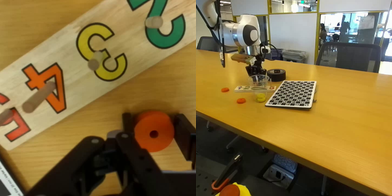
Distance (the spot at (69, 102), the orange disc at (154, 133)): 7.3 centimetres
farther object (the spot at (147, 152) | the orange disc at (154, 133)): the orange disc at (154, 133)
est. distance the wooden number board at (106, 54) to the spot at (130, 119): 5.1 centimetres
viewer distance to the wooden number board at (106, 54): 13.9 centimetres
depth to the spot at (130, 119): 15.0 centimetres
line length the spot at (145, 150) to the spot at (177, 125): 6.6 centimetres
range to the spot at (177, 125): 15.4 centimetres
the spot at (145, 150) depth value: 10.1 centimetres
